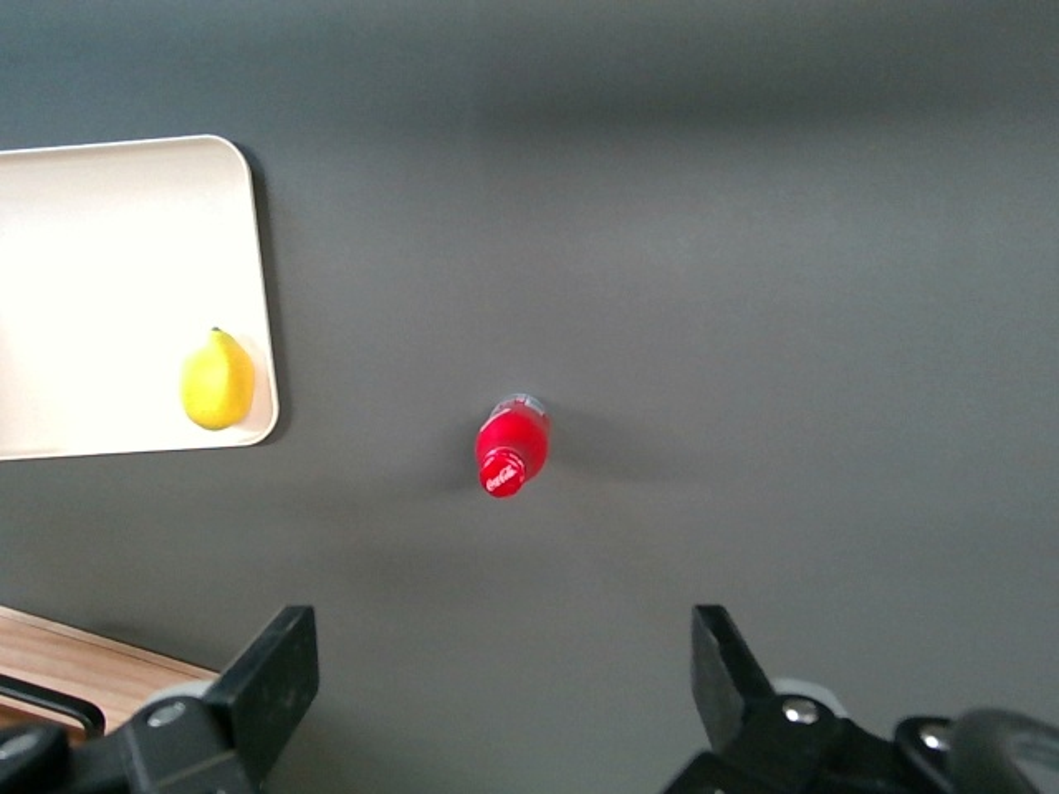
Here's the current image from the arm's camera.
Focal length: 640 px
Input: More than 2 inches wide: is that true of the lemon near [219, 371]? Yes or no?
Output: yes
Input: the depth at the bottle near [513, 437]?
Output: Depth: 16.6 inches.
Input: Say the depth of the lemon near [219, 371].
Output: Estimated at 20.5 inches.
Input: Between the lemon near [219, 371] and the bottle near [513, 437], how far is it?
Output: Just about 10.6 inches.
